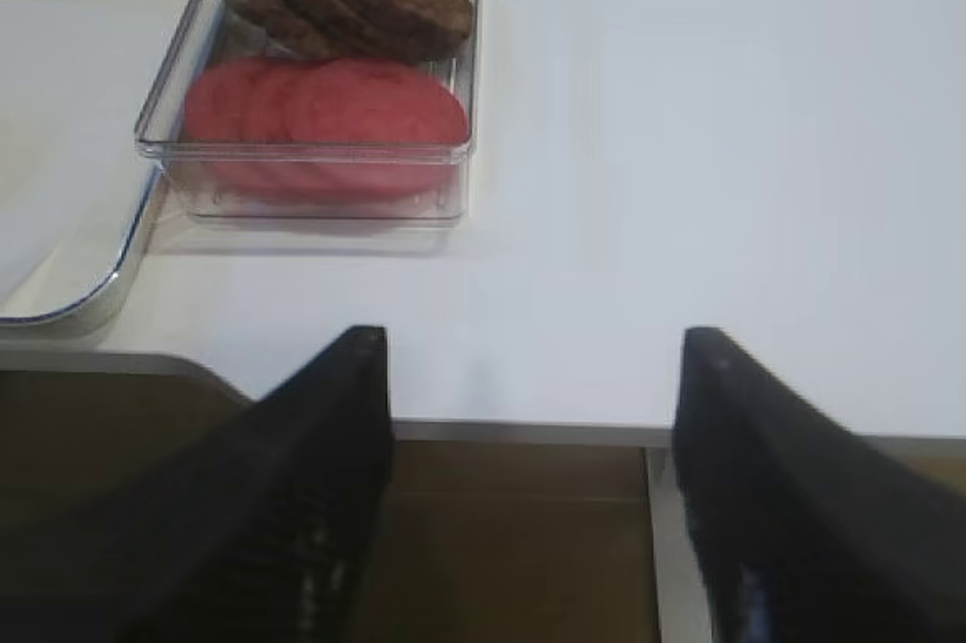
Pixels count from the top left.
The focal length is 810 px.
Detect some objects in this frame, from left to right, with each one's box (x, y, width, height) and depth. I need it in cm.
red raw meat patty: [185, 58, 89, 135], 36.1 cm
red raw meat patty: [284, 58, 185, 141], 36.9 cm

